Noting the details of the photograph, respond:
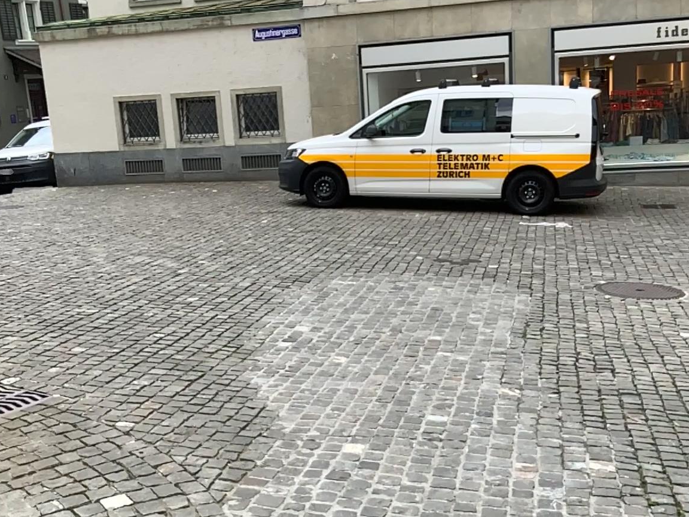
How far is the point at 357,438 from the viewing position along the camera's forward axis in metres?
4.59

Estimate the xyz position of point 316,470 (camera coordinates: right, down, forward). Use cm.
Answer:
(-12, 93, 418)

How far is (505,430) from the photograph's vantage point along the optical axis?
15.6ft

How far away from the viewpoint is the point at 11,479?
4.03 meters

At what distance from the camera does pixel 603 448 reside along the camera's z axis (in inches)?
179

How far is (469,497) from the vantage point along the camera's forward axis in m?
3.93

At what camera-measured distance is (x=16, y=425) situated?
4719mm

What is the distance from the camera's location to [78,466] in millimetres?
4189

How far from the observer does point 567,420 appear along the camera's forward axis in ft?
16.2

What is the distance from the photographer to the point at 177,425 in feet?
15.6
